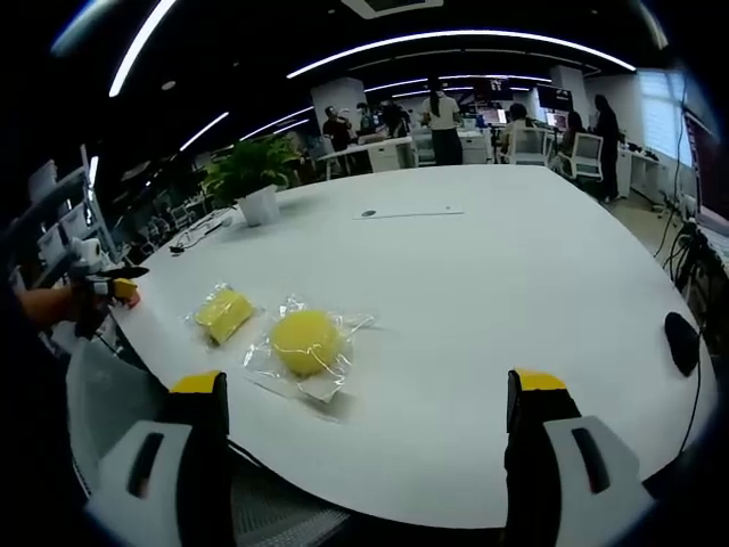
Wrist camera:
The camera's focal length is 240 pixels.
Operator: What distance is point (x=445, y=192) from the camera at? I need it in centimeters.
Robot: I'd estimate 66.6 cm.
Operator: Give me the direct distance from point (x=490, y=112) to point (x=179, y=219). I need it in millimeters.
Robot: Roughly 6372 mm.
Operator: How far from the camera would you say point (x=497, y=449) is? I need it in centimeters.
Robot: Somewhere near 13.3 cm.
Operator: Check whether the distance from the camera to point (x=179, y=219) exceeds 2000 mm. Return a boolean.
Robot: true
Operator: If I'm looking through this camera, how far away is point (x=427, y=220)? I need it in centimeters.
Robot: It's about 52.0 cm away.
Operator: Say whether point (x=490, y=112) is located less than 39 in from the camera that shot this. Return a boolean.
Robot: false
